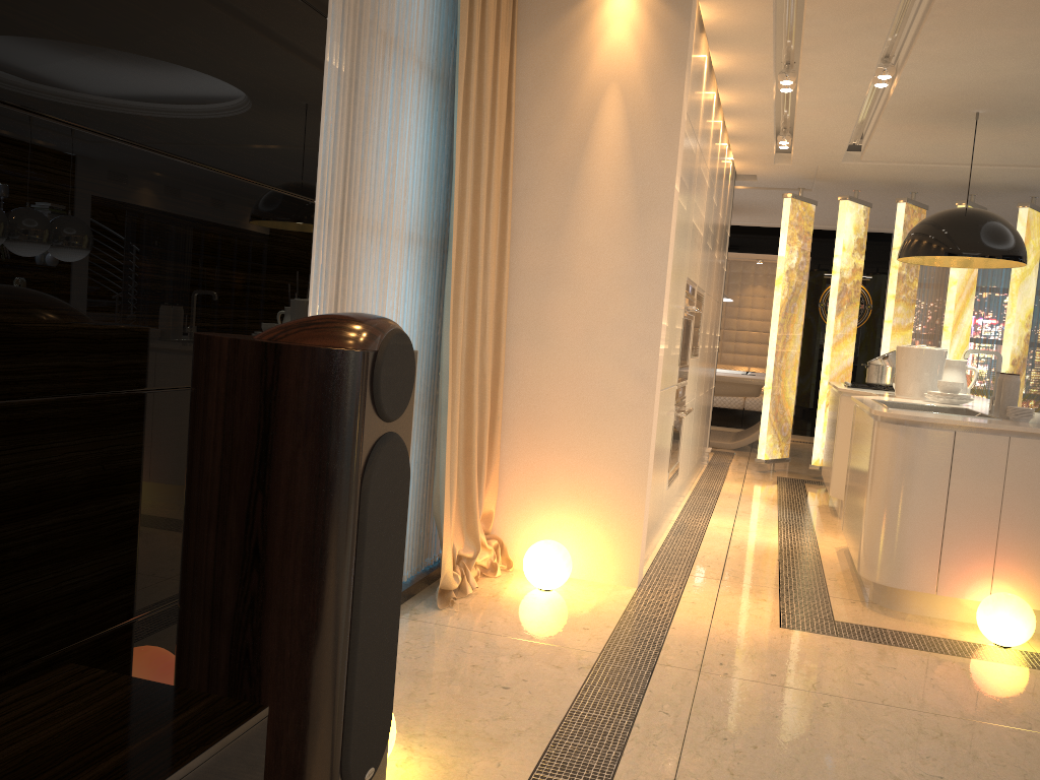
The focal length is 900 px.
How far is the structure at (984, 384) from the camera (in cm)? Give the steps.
Edges: (990, 349), (990, 412)
True size ≈ 30.6 cm
Apparent size = 412 − 349 = 63 px
Depth = focal length × true size / apparent size = 900 × 30.6 / 63 = 437.1 cm
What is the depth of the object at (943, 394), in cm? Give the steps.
Edges: (925, 395), (970, 393)
True size ≈ 25.7 cm
Apparent size = √((970 − 925)² + (395 − 393)²) = 45 px
Depth = focal length × true size / apparent size = 900 × 25.7 / 45 = 514.0 cm
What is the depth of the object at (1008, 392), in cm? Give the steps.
Edges: (1007, 373), (1005, 418)
True size ≈ 20.6 cm
Apparent size = √((1007 − 1005)² + (418 − 373)²) = 45 px
Depth = focal length × true size / apparent size = 900 × 20.6 / 45 = 412.0 cm
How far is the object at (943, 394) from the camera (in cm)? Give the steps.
Edges: (925, 395), (970, 394)
True size ≈ 25.5 cm
Apparent size = √((970 − 925)² + (395 − 394)²) = 45 px
Depth = focal length × true size / apparent size = 900 × 25.5 / 45 = 510.0 cm
